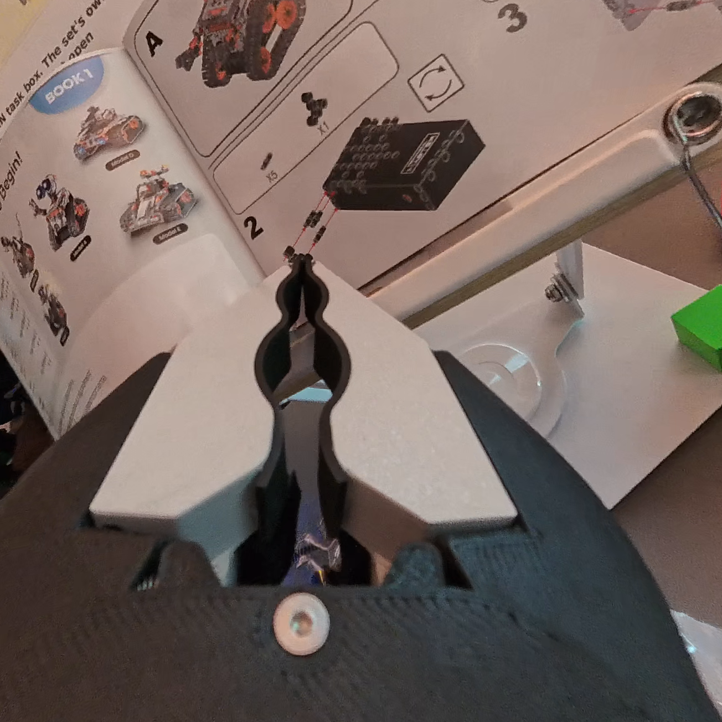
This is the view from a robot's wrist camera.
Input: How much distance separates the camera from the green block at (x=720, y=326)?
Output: approx. 23.0 cm
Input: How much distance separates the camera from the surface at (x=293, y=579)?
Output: approx. 29.5 cm
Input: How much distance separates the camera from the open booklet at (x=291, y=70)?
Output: approx. 13.3 cm
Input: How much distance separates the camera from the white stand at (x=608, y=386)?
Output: approx. 26.8 cm
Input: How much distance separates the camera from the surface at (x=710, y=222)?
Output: approx. 27.7 cm
